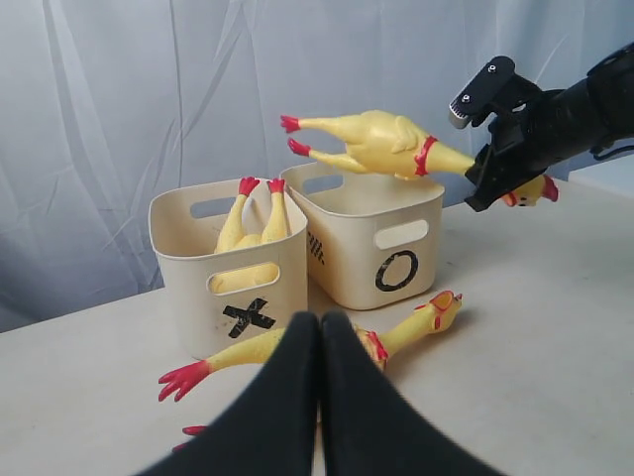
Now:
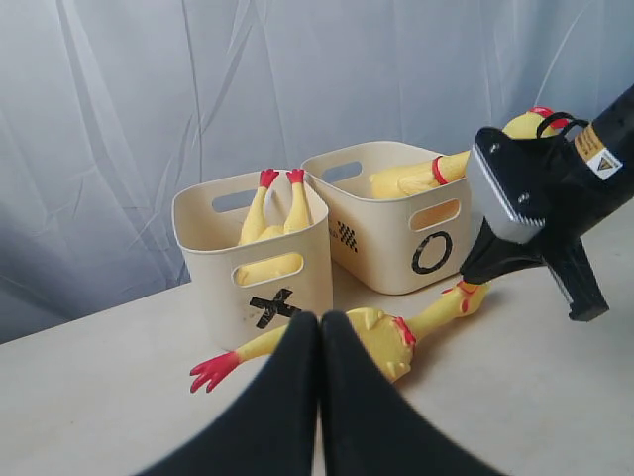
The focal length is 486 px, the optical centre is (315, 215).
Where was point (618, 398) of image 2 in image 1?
[582, 420]
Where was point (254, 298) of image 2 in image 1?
[227, 307]
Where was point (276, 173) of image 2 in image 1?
[257, 181]
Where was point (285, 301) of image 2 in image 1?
[259, 311]
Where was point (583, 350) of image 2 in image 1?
[550, 371]
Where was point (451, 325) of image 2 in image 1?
[423, 342]
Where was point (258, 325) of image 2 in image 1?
[230, 335]
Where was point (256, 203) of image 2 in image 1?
[234, 211]
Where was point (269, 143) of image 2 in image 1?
[251, 151]
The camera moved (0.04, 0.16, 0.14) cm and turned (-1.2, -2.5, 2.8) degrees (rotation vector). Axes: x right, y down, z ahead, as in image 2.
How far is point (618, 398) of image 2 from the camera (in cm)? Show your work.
In image 1: (582, 420)
Lens distortion: small
With the camera's turn undone = (582, 420) rotated by (1.2, 2.5, -2.8) degrees = (618, 399)
Shift in y = 399 - 398 = 1 px, too small to triangulate
Depth by eye ≈ 45.3 cm
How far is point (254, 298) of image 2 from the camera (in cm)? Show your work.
In image 1: (227, 307)
Lens distortion: small
With the camera's turn undone = (227, 307) rotated by (1.2, 2.5, -2.8) degrees = (253, 300)
Shift in y = 300 - 298 = 2 px, too small to triangulate
Depth by eye ≈ 54.2 cm
